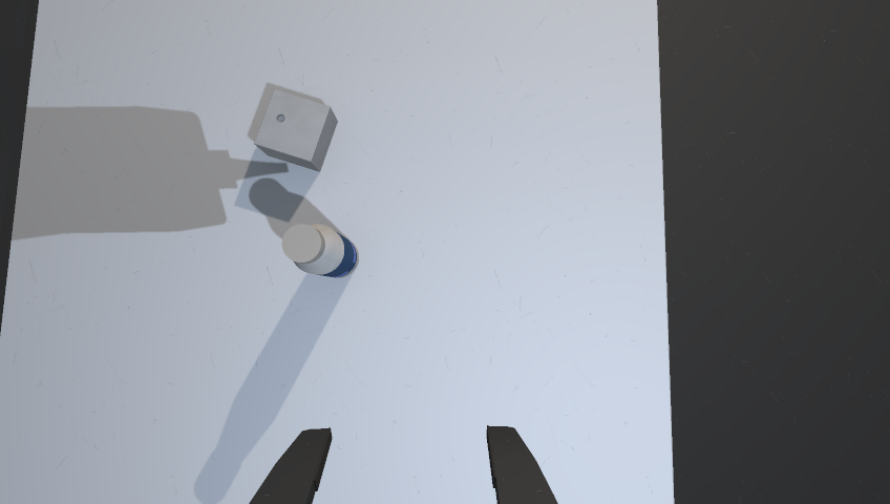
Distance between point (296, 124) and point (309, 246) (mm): 174 mm
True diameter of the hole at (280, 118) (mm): 9 mm
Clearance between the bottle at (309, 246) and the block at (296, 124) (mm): 76 mm
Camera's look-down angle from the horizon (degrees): 84 degrees
